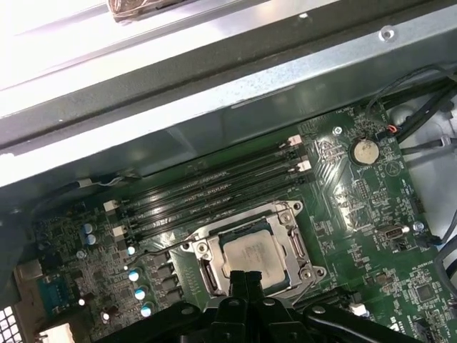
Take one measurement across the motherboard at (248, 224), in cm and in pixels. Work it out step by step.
True size ≈ 31.6 cm
Edge pixels: (36, 224), (427, 224)
Apparent size = 427 - 36 = 391 px
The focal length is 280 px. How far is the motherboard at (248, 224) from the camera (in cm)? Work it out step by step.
Depth = focal length · true size / apparent size = 280 · 31.6 / 391 = 22.6 cm
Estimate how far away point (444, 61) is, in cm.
19.4
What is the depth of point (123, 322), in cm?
22.4
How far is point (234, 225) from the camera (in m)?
0.22
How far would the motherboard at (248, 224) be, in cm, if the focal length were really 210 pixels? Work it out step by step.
Depth = focal length · true size / apparent size = 210 · 31.6 / 391 = 17.0 cm
